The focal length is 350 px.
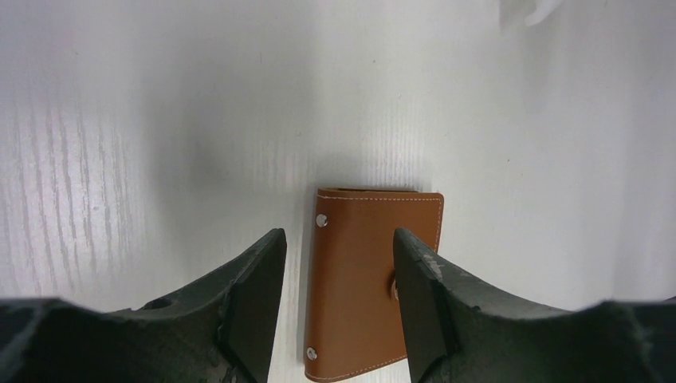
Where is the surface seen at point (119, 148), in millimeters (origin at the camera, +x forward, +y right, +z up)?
(141, -92, 18)

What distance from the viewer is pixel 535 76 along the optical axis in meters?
0.253

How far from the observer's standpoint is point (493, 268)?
0.853ft

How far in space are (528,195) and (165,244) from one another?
0.252m

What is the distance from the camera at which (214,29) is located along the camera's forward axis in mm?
151

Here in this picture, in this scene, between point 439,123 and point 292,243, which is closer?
point 292,243

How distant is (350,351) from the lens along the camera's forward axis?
0.189m

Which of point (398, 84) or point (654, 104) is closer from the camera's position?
point (398, 84)

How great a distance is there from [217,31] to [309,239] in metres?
0.109

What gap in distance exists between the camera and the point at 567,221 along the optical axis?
0.978ft

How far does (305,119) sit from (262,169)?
0.034 m

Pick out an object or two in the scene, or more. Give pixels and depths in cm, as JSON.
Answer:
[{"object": "card holder", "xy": [355, 271], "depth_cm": 18.3}]

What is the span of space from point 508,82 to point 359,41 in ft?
0.401

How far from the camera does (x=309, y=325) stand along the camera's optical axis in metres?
0.186

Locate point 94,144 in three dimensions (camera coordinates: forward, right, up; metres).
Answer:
(0.136, -0.100, 0.019)

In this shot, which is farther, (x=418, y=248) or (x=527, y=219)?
(x=527, y=219)

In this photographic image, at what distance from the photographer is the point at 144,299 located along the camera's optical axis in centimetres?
15.2

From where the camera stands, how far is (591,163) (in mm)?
303
